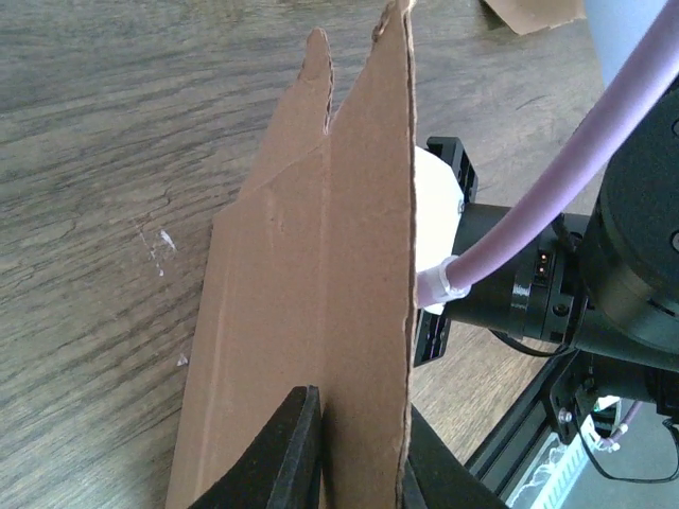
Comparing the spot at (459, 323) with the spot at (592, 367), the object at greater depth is the spot at (592, 367).
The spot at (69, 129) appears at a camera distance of 19.5 cm.
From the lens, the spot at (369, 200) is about 8.9 cm away.
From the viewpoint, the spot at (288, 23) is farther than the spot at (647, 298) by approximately 17.9 cm.
